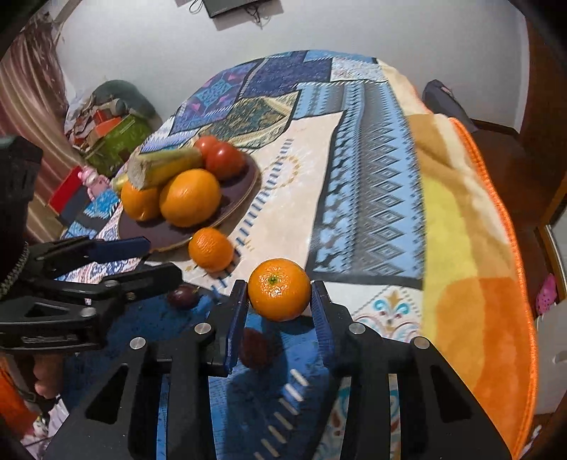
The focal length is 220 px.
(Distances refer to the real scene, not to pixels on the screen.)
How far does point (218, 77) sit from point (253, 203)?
54.5 centimetres

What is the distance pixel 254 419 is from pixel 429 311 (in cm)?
12.9

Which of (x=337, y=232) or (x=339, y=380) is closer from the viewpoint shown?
(x=339, y=380)

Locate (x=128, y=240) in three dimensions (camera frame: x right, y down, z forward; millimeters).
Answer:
(-128, 4, 157)

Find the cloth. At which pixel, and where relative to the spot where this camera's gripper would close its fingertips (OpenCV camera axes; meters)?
(354,177), offset (0.067, -0.087, 0.050)

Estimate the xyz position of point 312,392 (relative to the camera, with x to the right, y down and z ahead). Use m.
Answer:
(0.021, 0.092, 0.102)

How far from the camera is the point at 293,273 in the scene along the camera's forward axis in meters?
0.109

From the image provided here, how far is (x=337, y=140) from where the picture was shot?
215 mm

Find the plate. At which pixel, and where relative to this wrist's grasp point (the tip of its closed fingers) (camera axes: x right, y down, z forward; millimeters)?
(170, 232), offset (-118, -40, 92)

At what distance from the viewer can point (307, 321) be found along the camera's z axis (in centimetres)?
13.4

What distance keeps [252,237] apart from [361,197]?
0.324 feet

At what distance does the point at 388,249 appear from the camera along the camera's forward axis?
14.0cm

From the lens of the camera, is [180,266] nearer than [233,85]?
Yes

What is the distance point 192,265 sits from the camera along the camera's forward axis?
0.193m

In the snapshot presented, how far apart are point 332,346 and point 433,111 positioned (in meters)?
1.552

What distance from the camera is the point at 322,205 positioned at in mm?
181

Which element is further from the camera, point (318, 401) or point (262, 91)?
point (262, 91)

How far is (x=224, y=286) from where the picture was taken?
169 millimetres

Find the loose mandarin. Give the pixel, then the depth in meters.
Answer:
(211, 249), 0.163 meters

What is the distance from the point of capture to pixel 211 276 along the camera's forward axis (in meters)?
0.179

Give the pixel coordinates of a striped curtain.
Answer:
(32, 88)
